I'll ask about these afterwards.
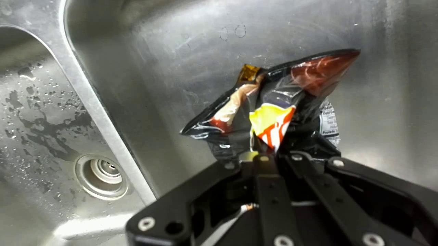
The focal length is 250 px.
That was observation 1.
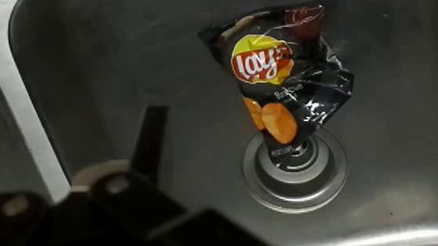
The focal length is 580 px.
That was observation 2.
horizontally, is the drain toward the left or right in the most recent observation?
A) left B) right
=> B
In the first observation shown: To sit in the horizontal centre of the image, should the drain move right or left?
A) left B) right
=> B
